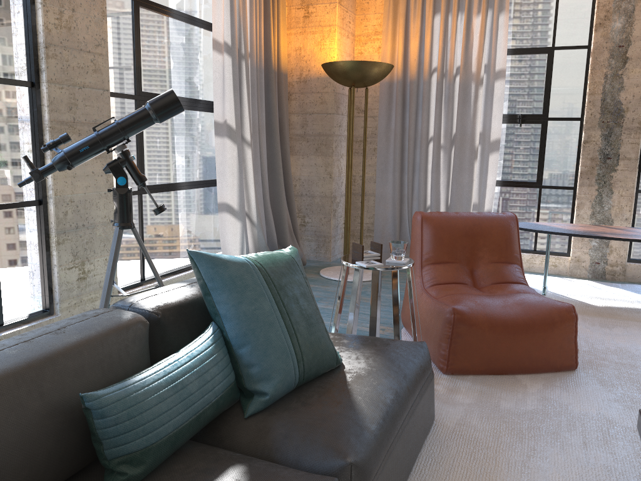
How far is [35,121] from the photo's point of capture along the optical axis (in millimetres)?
2958

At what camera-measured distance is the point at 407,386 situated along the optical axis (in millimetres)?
1944

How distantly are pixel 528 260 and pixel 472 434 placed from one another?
11.1ft

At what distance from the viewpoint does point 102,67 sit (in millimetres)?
3271

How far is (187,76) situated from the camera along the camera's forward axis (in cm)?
414

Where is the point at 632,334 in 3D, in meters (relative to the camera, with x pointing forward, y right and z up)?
(3.53, 1.99, -0.60)

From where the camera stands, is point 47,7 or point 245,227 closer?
point 47,7

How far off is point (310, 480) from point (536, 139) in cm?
461

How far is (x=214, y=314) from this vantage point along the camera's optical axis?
1.69 meters

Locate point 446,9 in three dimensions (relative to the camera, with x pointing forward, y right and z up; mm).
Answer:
(5089, 1156, 2120)

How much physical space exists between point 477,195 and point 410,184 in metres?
0.64

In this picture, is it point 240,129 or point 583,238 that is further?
point 583,238

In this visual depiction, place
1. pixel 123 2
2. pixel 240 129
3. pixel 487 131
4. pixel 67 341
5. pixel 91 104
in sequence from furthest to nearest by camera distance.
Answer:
pixel 487 131 → pixel 240 129 → pixel 123 2 → pixel 91 104 → pixel 67 341

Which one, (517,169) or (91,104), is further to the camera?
(517,169)

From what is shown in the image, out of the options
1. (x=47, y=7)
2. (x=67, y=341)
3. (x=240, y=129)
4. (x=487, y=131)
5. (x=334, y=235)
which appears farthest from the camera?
(x=334, y=235)

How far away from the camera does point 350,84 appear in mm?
4657

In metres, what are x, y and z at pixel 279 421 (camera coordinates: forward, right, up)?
(1.57, -0.12, -0.51)

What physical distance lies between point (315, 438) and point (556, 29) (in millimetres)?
4744

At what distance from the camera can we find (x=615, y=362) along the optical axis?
307 centimetres

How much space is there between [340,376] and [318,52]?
161 inches

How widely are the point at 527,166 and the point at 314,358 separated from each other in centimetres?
413

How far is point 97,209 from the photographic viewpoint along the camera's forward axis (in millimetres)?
3337

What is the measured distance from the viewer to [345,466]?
1427 millimetres
